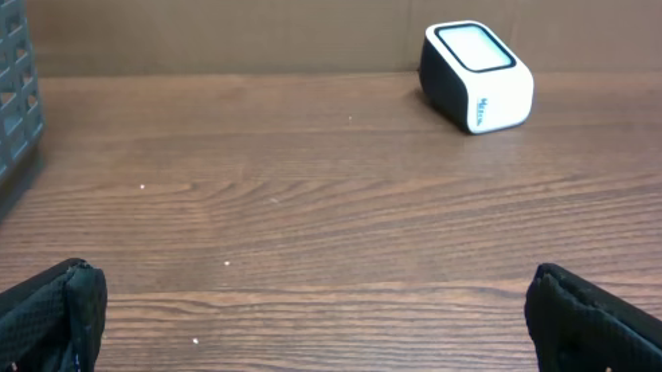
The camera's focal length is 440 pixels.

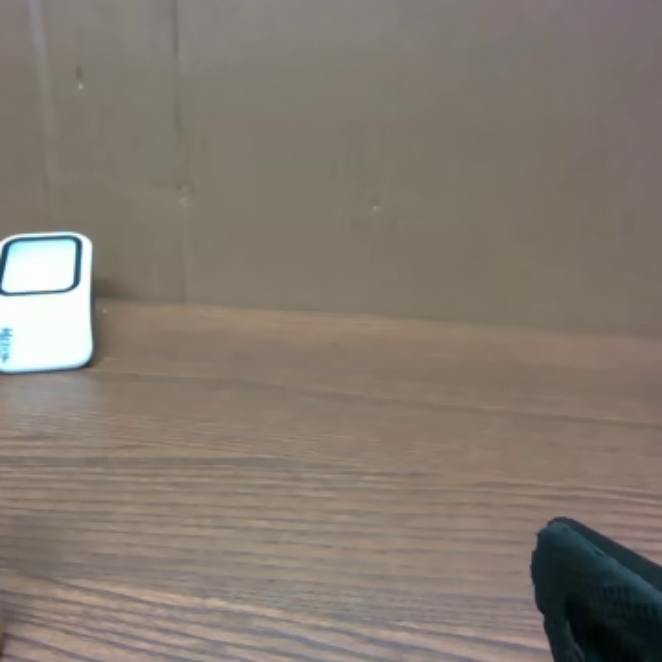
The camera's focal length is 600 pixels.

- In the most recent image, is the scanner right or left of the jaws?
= left
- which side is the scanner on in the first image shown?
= right
